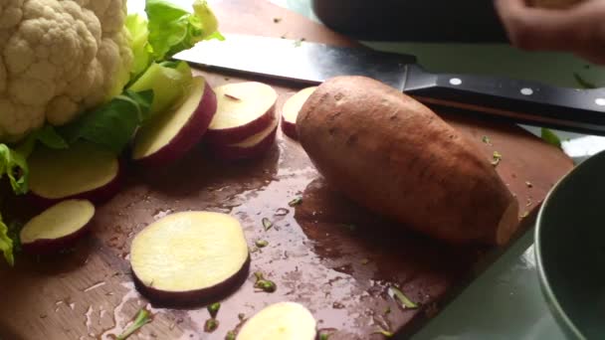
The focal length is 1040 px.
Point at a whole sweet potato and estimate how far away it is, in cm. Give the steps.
Position in the image: (404, 161)
Edges: (306, 101), (513, 231)
Span in pixels = sqrt((513 - 306)^2 + (231 - 101)^2) = 244 px
Actual span: about 13.5 cm
Depth = focal length * actual span / span in pixels = 1040 * 13.5 / 244 = 57.5 cm
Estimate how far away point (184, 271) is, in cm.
55.5
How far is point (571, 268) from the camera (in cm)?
54.7
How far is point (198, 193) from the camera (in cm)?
61.9
